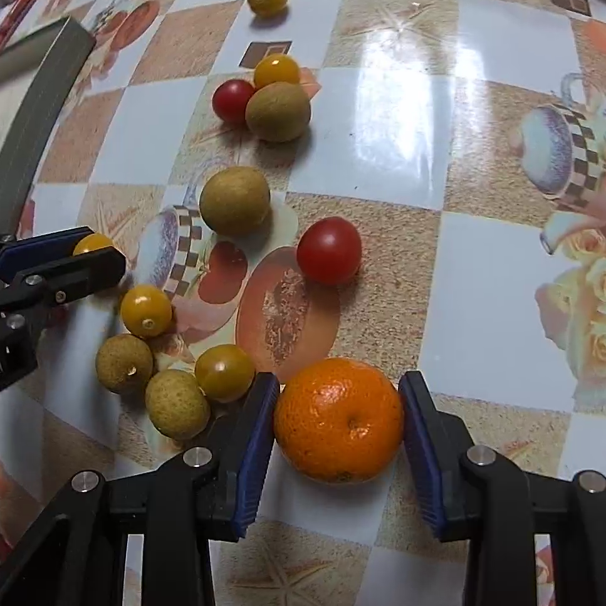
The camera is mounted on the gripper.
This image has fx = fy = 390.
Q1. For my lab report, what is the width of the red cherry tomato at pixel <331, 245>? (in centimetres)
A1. Approx. 2.2 centimetres

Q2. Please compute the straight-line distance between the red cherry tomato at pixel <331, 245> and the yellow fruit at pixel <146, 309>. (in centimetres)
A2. Approx. 7.9 centimetres

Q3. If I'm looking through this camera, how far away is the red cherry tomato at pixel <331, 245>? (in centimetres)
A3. Approx. 12.8 centimetres

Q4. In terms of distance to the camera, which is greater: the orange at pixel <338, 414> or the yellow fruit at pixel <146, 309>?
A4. The yellow fruit

